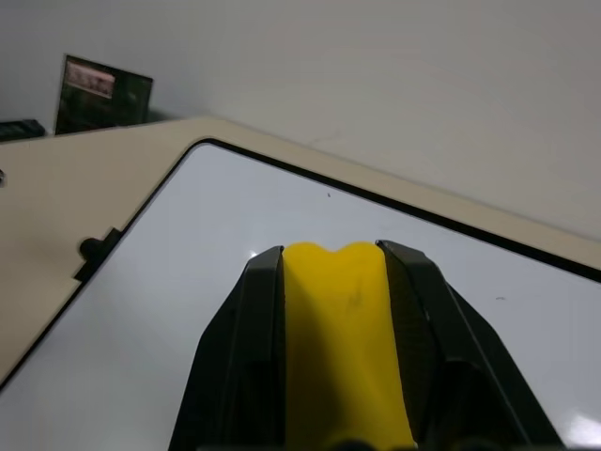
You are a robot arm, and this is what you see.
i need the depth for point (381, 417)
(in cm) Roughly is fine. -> The camera is 8 centimetres from point (381, 417).
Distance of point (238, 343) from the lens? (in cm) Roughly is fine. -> Around 6 centimetres.
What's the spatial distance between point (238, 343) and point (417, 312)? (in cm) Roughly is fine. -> Around 3 centimetres, point to point.
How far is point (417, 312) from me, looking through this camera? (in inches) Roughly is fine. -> 3 inches, roughly.
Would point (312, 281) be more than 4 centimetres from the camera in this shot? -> Yes.
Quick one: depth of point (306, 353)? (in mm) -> Looks like 86 millimetres.
